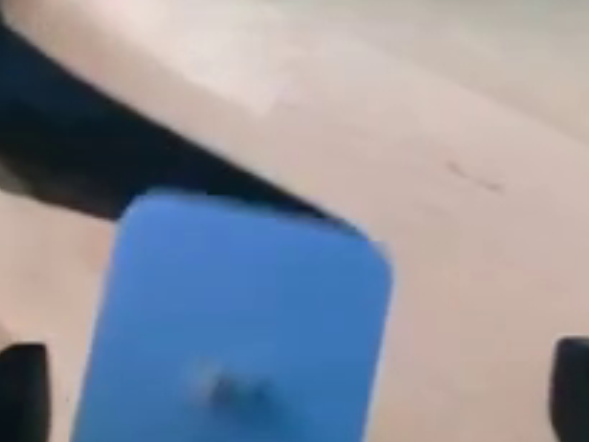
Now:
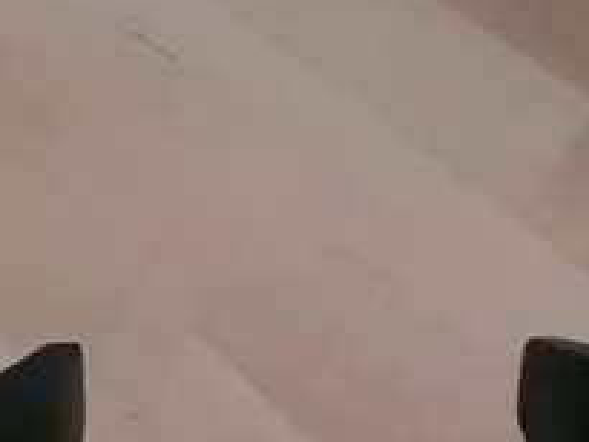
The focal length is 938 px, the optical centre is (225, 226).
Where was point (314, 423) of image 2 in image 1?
out of view
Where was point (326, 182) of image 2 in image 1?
out of view
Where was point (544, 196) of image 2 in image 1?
out of view
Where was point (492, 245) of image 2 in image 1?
out of view
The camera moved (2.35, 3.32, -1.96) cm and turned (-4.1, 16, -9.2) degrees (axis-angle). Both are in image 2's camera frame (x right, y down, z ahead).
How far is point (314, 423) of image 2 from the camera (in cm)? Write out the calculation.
Match in image 1: out of view, so can't triangulate
Estimated depth ≈ 28.7 cm
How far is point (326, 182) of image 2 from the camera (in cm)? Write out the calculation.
Match in image 1: out of view, so can't triangulate
Estimated depth ≈ 31.3 cm
